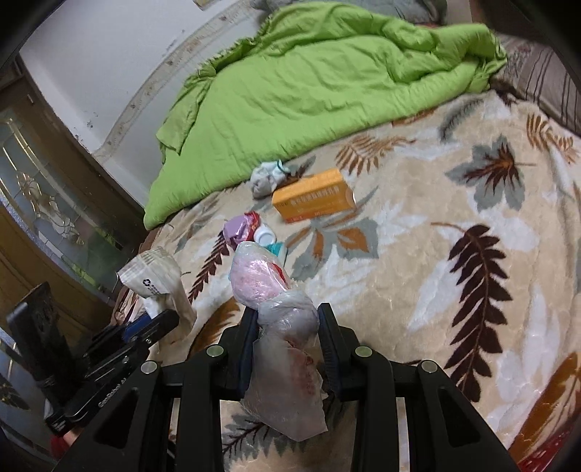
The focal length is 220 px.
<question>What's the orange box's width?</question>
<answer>Approximately 0.053 m.</answer>
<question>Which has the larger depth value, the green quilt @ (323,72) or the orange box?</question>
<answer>I'd go with the green quilt.</answer>
